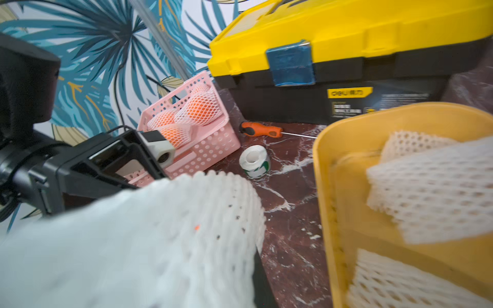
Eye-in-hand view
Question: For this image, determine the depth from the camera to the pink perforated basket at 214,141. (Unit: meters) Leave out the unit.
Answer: 0.349

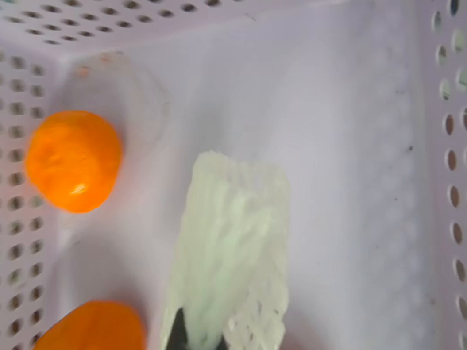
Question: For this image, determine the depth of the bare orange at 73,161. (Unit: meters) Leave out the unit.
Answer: 0.176

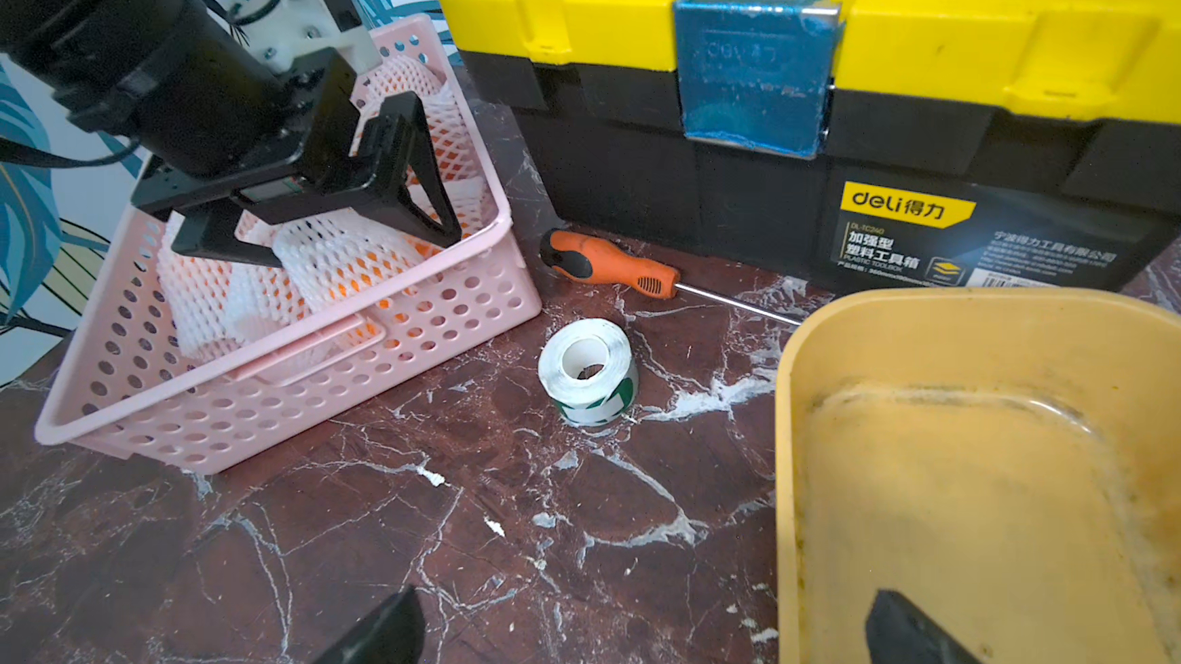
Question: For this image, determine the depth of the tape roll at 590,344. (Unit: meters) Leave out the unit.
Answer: 0.267

